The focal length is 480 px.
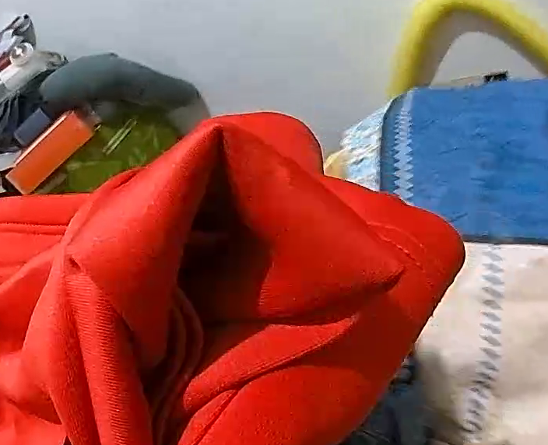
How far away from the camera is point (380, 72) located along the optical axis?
1250 millimetres

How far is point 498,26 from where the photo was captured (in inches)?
40.18

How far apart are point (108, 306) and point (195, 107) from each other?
153.0 cm

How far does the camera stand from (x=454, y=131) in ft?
1.477

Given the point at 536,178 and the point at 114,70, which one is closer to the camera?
the point at 536,178

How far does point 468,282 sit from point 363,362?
1.062 feet

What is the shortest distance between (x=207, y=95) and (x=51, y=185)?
1.862ft

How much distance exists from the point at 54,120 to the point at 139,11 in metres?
0.428

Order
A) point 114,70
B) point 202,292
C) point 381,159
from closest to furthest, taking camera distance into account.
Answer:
point 202,292
point 381,159
point 114,70

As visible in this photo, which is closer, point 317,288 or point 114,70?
point 317,288

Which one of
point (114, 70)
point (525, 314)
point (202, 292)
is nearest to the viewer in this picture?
point (202, 292)

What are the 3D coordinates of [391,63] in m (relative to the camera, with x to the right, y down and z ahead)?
(0.332, -0.430, 1.220)

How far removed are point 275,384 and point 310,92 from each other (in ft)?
4.440

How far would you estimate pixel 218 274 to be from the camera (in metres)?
0.103

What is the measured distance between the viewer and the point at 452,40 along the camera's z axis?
1.095 m

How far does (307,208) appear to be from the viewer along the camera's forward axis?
3.88 inches

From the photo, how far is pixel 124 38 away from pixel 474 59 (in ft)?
3.375

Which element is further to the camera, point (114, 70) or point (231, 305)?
point (114, 70)

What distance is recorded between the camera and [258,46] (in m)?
1.312

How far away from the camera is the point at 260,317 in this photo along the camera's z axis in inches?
3.86

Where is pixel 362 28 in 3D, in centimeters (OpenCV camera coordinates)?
(25.3, -50.9, 117.7)

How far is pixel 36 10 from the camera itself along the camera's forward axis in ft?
4.536

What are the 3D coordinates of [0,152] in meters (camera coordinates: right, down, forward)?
(-0.808, -0.244, 1.274)
